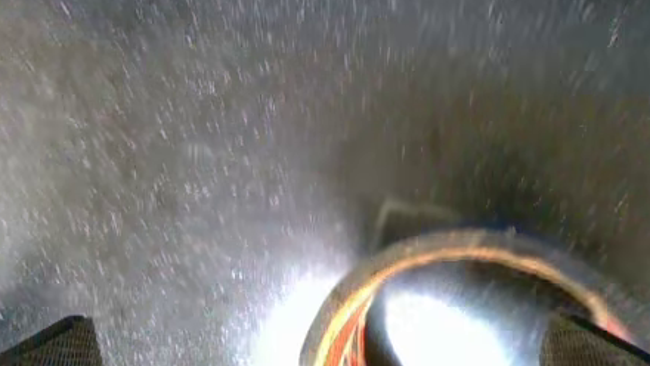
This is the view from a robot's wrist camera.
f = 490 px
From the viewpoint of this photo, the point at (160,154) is 21 centimetres away.
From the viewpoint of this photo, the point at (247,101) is 20 centimetres away.
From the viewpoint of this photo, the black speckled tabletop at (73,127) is 23 centimetres away.
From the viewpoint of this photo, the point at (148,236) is 21 centimetres away.
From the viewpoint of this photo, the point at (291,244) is 19 centimetres away.
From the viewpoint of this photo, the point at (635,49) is 15 centimetres away.
